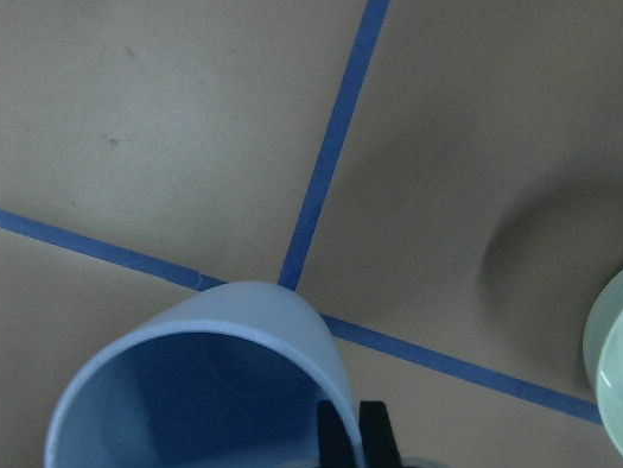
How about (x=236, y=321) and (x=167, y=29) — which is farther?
(x=167, y=29)

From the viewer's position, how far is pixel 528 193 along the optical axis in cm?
26.6

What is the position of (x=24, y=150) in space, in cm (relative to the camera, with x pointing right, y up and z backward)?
(-14.7, 4.3, -28.0)

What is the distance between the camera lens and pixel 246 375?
0.765 ft

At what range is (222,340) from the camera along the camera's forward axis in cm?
23.1

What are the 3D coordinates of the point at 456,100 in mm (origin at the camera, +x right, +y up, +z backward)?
(68, 63, -260)

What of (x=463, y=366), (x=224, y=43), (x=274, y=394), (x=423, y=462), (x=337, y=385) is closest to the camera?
(x=423, y=462)

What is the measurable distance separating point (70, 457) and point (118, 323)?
6.24 inches

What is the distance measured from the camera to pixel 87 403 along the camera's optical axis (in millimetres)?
149

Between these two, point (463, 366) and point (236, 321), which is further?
point (463, 366)

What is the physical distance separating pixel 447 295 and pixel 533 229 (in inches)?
2.05

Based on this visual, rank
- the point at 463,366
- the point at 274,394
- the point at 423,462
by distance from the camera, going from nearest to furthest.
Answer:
the point at 423,462, the point at 274,394, the point at 463,366

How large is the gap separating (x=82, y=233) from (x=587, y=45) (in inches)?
10.31

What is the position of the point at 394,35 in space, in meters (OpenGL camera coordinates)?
(0.039, 0.092, -0.257)

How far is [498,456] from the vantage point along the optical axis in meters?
0.292

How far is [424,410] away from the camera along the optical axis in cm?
29.1

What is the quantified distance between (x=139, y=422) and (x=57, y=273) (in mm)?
147

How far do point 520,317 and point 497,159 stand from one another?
0.264 feet

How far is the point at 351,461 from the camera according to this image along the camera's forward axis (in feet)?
0.411

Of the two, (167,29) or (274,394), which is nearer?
(274,394)

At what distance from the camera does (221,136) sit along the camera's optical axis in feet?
0.890

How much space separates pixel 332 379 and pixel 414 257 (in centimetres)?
14.1

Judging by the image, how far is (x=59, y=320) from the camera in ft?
0.973
